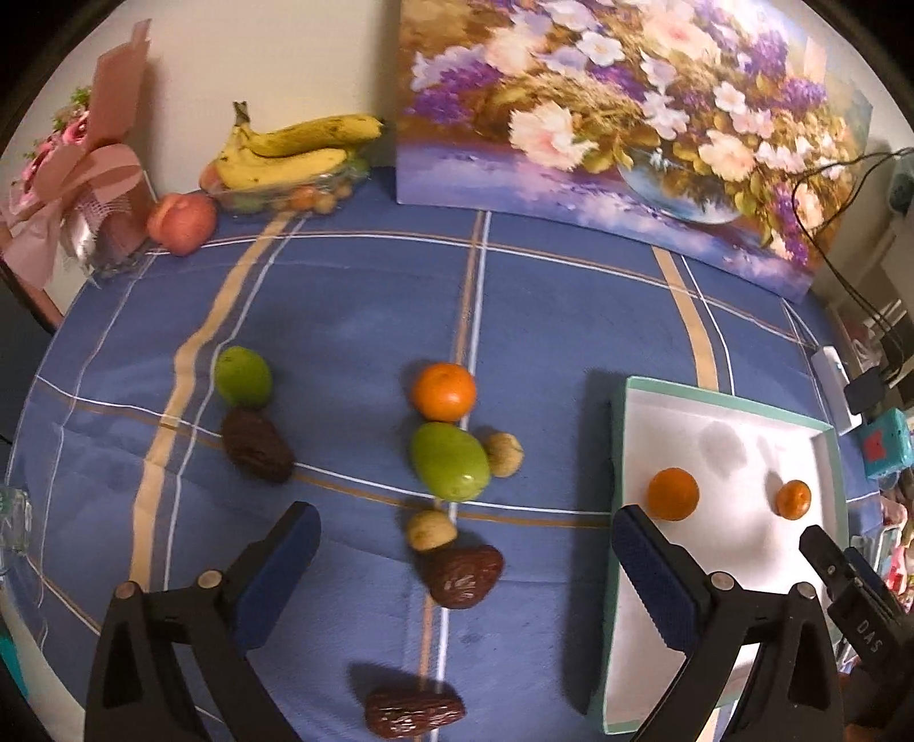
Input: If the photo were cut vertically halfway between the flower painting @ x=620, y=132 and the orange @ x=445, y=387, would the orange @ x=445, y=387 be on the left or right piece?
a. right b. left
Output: b.
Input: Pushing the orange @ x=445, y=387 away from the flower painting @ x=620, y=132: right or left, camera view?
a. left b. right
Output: a.
